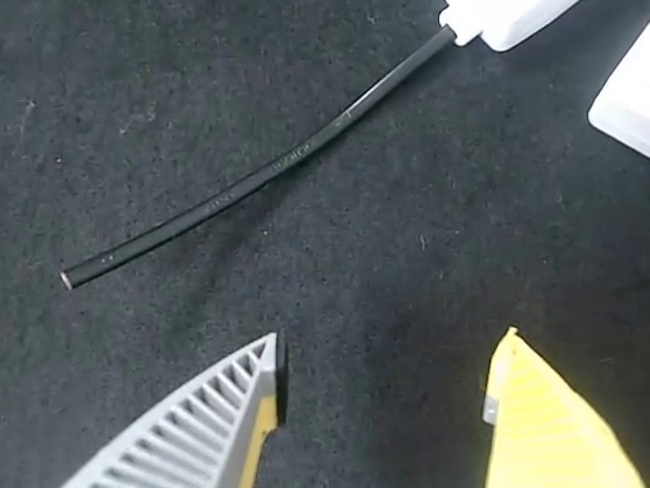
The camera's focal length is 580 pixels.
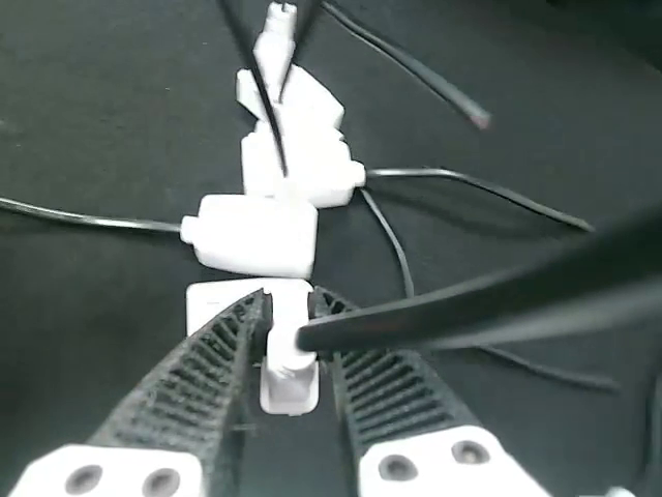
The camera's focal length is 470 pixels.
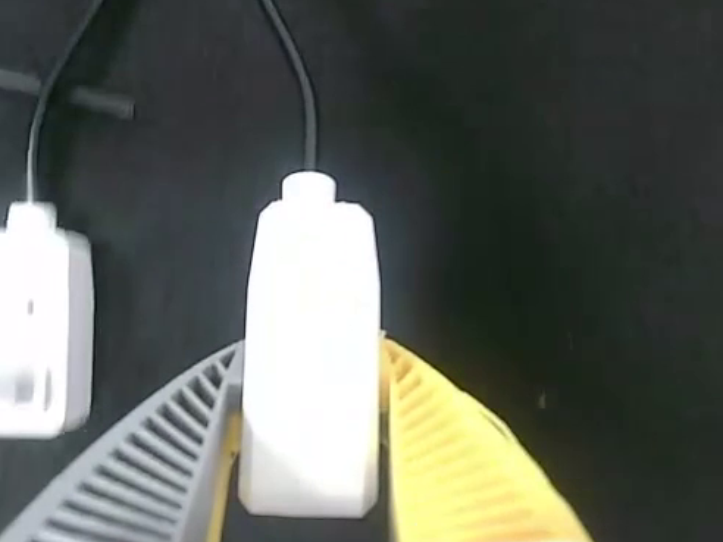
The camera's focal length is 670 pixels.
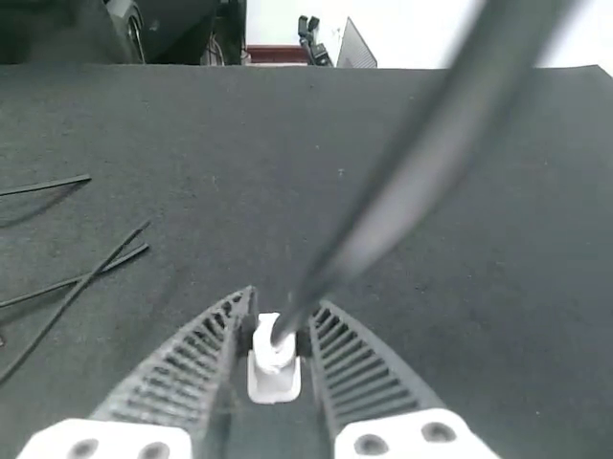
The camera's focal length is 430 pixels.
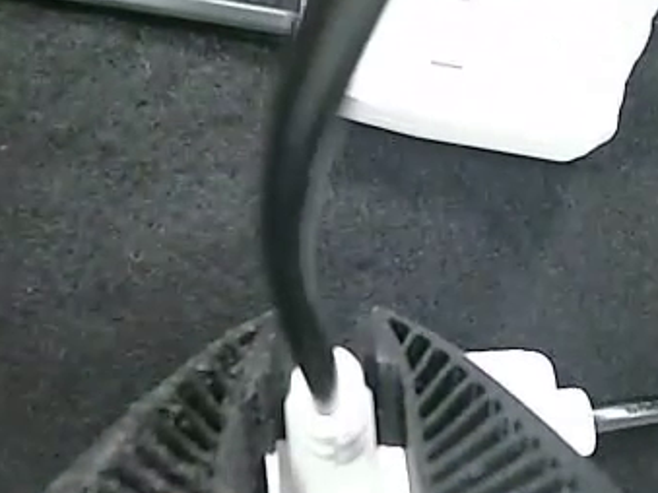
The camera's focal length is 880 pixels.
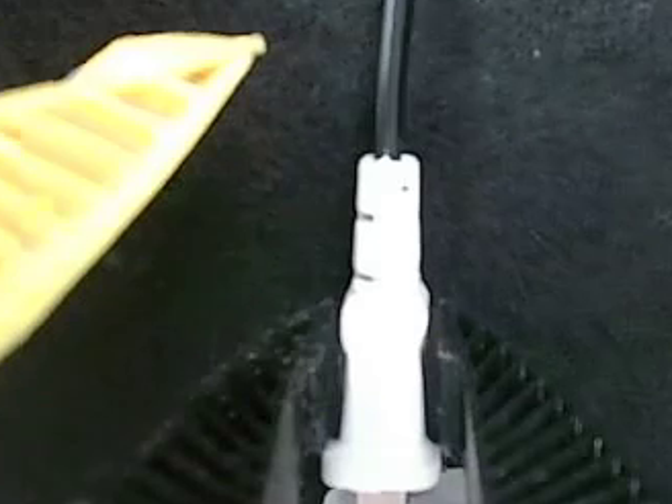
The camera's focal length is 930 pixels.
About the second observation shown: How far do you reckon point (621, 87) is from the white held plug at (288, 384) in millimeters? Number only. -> 294
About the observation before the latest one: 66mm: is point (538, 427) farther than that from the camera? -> yes
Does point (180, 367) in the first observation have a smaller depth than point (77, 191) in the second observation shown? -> yes
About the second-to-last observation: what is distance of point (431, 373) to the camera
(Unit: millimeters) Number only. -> 118
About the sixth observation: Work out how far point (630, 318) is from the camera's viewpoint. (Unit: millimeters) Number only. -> 132
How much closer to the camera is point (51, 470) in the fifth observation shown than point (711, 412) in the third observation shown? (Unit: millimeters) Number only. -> 33
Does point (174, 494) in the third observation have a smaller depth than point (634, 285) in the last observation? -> yes
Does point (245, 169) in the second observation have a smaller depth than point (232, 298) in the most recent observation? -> no
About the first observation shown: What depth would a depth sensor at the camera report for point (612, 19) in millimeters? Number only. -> 173
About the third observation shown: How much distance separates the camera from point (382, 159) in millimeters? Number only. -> 183
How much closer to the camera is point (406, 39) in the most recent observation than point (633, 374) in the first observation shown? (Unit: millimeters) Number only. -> 30
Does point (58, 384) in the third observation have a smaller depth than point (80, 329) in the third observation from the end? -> yes
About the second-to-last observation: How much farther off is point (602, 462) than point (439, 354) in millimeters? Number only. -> 42
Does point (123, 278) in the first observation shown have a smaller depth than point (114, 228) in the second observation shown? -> yes
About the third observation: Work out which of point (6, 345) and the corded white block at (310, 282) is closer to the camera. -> corded white block at (310, 282)
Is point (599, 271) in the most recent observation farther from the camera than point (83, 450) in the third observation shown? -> no
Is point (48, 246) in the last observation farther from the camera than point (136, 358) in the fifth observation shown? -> no
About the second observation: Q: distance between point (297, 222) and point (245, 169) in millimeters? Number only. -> 47
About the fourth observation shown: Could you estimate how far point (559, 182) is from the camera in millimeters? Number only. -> 345
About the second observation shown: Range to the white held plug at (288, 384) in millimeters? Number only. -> 118
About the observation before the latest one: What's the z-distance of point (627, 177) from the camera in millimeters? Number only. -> 164
